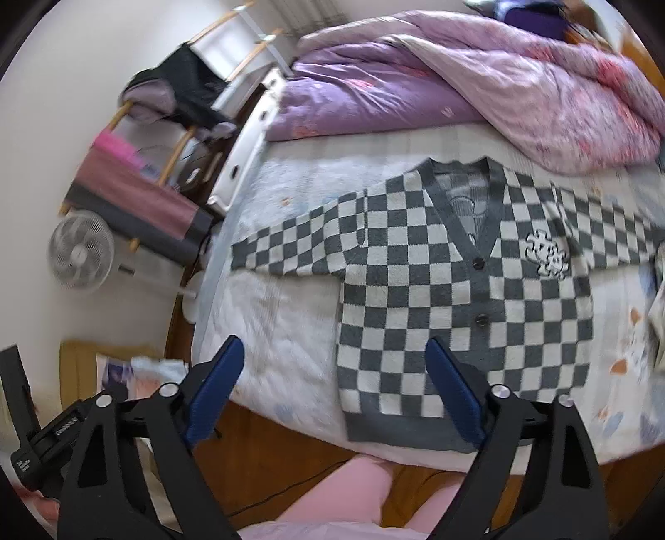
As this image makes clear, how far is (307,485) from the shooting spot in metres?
0.922

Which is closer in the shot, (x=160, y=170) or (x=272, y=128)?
(x=272, y=128)

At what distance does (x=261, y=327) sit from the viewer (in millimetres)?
665

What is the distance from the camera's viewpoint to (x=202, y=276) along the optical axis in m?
1.587

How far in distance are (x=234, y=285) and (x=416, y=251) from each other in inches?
20.91

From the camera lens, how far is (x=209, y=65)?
1.176 m

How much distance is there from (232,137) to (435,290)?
1.670 metres

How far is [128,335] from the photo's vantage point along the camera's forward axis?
1.224 m

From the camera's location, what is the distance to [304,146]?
841 mm

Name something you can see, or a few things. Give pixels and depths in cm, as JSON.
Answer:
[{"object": "grey-and-white checked cardigan", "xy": [437, 287], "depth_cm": 50.5}, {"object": "purple quilt", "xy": [457, 87], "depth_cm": 54.1}]

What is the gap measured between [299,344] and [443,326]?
33.6 centimetres

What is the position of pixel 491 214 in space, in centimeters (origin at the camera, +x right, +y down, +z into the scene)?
(36.3, -12.9, 49.8)

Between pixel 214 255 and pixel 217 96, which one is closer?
pixel 214 255

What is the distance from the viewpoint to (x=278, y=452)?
103.4cm

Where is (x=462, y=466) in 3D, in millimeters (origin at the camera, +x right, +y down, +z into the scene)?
(265, 397, 361)

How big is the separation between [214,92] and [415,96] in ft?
4.600

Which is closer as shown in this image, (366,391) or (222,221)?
(366,391)

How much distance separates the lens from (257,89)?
1640 millimetres
